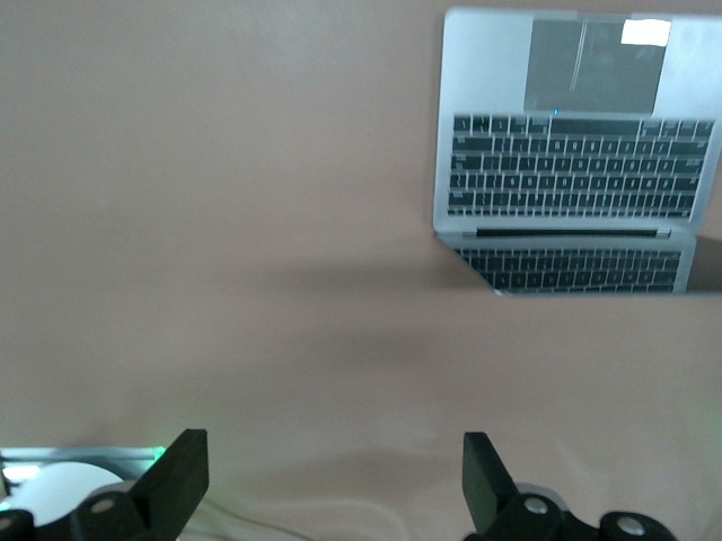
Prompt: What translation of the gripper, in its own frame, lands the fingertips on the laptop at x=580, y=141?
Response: Shift 23.0 cm right, 17.4 cm up and 29.6 cm forward.

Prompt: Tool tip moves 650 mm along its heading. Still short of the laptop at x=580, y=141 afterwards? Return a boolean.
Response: false

